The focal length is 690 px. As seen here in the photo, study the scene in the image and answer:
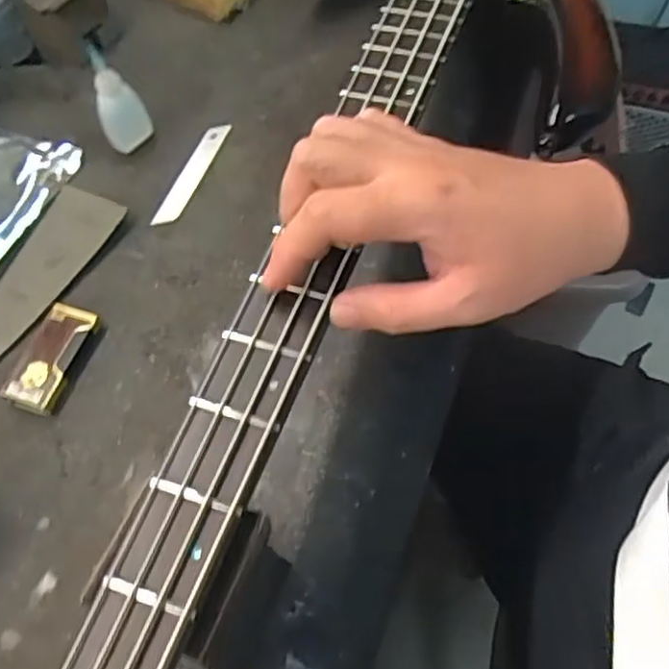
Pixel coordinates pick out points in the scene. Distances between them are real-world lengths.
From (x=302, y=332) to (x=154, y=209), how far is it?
0.227m

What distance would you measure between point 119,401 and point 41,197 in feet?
0.599

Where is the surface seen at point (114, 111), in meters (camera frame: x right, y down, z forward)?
(-0.166, -0.169, 0.514)

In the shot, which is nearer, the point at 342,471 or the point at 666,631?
the point at 666,631

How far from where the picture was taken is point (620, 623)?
339 mm

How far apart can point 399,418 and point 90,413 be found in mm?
194

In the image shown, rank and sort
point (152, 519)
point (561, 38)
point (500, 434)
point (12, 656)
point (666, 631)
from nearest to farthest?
1. point (152, 519)
2. point (666, 631)
3. point (12, 656)
4. point (561, 38)
5. point (500, 434)

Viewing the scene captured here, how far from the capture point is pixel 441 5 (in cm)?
47.3

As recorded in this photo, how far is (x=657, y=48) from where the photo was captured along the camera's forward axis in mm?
1265

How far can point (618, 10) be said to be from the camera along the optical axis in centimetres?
124.6

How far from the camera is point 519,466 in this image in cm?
59.3

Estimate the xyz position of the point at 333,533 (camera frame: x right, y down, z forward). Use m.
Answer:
(-0.001, 0.111, 0.383)

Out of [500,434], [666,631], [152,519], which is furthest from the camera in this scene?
[500,434]

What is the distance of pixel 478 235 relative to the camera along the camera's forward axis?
12.31 inches

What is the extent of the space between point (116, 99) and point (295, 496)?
323 mm

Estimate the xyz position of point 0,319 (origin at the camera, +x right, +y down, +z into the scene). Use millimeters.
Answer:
(-229, -10, 467)

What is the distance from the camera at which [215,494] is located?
0.293m

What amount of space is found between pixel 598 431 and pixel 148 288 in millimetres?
379

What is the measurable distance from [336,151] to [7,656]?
311mm

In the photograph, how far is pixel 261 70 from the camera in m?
0.570

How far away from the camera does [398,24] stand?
0.467 metres

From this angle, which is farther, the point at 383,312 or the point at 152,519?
the point at 383,312

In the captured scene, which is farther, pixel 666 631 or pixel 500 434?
pixel 500 434
